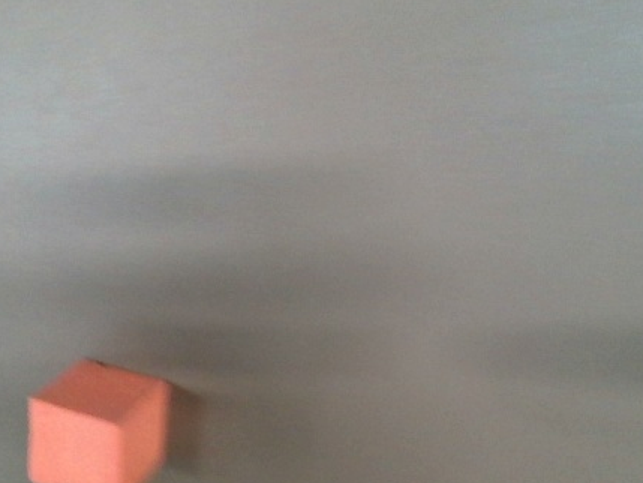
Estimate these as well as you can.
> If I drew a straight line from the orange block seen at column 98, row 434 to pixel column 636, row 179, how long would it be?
30.9cm
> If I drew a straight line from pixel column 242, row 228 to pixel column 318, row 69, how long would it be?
9.8cm
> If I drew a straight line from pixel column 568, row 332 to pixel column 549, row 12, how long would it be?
16.2cm
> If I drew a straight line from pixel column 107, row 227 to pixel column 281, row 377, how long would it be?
14.5cm
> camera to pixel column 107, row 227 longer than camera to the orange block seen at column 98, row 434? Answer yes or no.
yes
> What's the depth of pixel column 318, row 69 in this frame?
31.9cm
